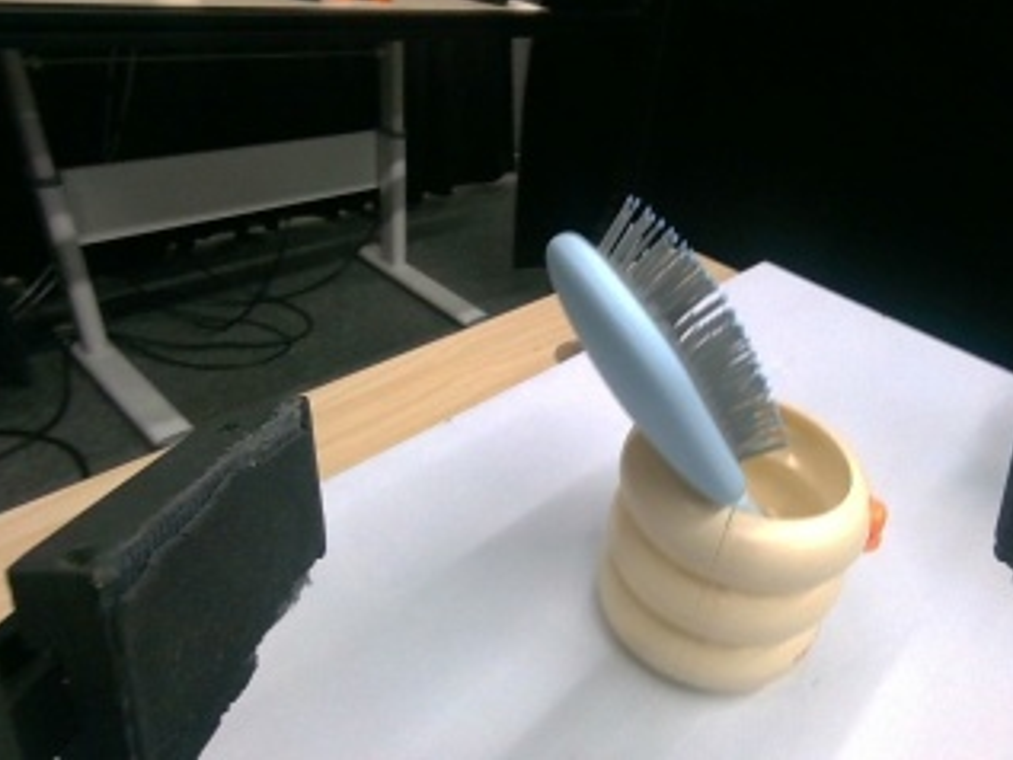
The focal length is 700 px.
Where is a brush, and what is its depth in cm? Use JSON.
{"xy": [647, 308], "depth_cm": 18.7}
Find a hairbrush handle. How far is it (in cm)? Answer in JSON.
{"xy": [627, 346], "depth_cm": 18.3}
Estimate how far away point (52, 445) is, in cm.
123.2
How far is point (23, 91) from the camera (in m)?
1.112
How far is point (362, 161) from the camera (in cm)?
171.7
